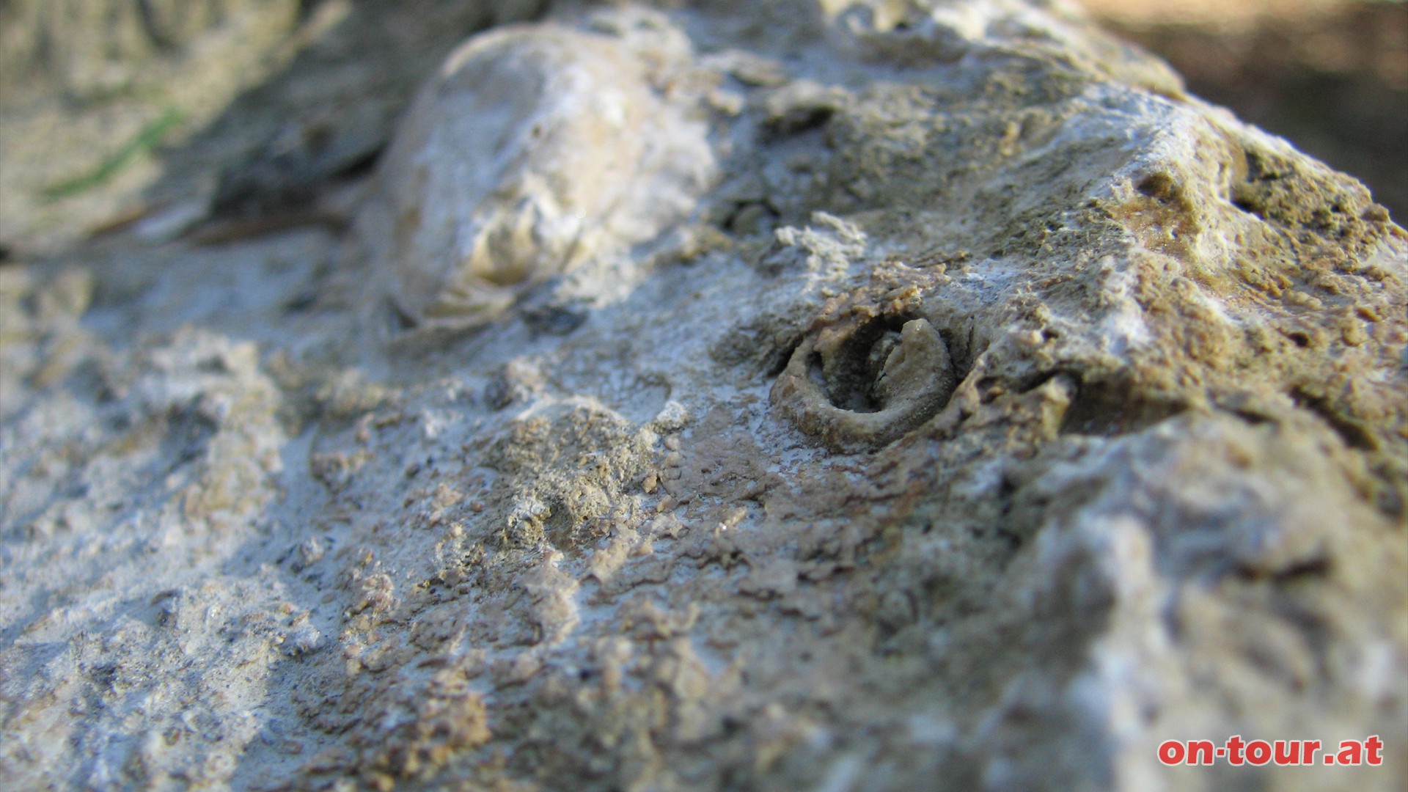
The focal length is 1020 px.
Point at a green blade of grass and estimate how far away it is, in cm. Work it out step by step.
Pixel: (120, 157)
Opposite edges: (50, 199), (185, 114)
Apparent size = sqrt((185 - 50)^2 + (199 - 114)^2) = 160 px
Physical size ≈ 3.2 cm
Depth = focal length * physical size / apparent size = 1020 * 3.2 / 160 = 20.4 cm
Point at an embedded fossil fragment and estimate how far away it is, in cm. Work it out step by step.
Pixel: (531, 166)
Opposite edges: (376, 259), (686, 48)
Apparent size = sqrt((686 - 376)^2 + (259 - 48)^2) = 375 px
Physical size ≈ 5.0 cm
Depth = focal length * physical size / apparent size = 1020 * 5.0 / 375 = 13.6 cm
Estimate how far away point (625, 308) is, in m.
0.126
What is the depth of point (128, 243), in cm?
17.8
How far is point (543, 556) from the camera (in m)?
0.102
